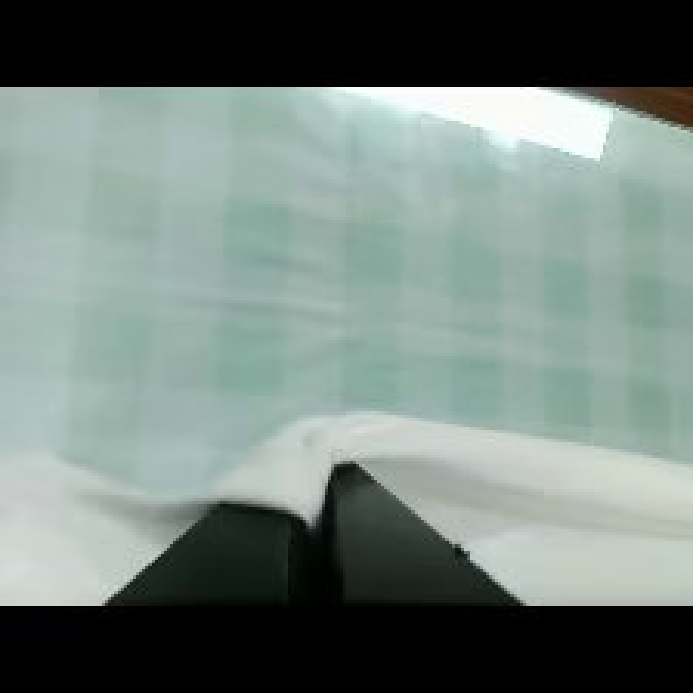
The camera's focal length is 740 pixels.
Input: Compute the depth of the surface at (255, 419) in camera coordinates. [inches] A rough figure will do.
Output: Approximately 17 in
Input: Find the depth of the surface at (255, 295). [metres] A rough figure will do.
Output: Approximately 0.43 m
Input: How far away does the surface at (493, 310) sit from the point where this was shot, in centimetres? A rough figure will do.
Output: Approximately 50 cm
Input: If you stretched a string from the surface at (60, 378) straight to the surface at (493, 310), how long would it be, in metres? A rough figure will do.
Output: Approximately 0.28 m
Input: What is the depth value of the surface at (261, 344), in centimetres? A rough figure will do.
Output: Approximately 43 cm
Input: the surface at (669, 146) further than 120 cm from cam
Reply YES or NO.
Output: NO
